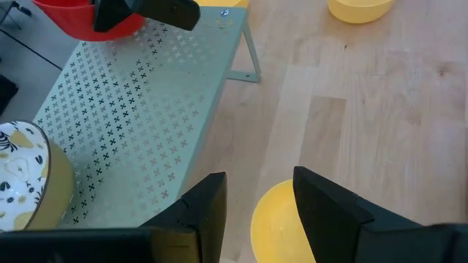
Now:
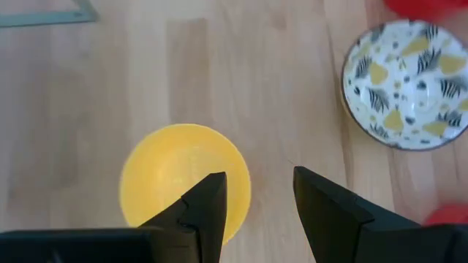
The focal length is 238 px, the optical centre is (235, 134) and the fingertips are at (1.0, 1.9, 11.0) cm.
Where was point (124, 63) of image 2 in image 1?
[271, 119]
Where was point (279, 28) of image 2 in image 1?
[412, 123]
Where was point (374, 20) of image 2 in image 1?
out of view
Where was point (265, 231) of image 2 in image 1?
out of view
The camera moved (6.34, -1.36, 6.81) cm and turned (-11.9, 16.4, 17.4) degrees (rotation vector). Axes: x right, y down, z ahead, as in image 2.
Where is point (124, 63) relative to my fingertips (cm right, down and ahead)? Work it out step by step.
Match in image 1: (271, 119)
Lens distortion: small
Corrected for the turn = (271, 119) rotated by (11.9, -16.4, -17.4) degrees = (189, 68)
Shift in x = 189 − 124 = 65 px
Pixels from centre = 189 − 235 = -46 px
Depth = (focal length × move right − pixels from centre × move ahead) / shift = (238 × 6.34 − (-46) × 6.81) / 65 = (1508.92 − (-313.26)) / 65 = 1822.18 / 65 = 28.0 cm
Right of the camera = (x − centre x) × depth / focal length = (124 − 235) × 28.0 / 238 = -13.1 cm
Down from the camera = (y − centre y) × depth / focal length = (63 − 134) × 28.0 / 238 = -8.4 cm
Offset = (right, down, depth) − fingertips = (-13.1, -8.4, 28.0) − (1.0, 1.9, 11.0) = (-14.1, -10.3, 17.0) cm
Is that point where the fingertips would close? no
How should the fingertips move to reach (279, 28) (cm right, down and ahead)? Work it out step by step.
Match in image 1: (412, 123)
Lens distortion: small, but there's too little parallax to triangulate reliably
Depth ≈ 27.4 cm
Right of the camera = (x − centre x) × depth / focal length = (279 − 235) × 27.4 / 238 = 5.1 cm
Down from the camera = (y − centre y) × depth / focal length = (28 − 134) × 27.4 / 238 = -12.2 cm
Offset = (right, down, depth) − fingertips = (5.1, -12.2, 27.4) − (1.0, 1.9, 11.0) = (4.1, -14.1, 16.4) cm
Is that point where the fingertips would close? no
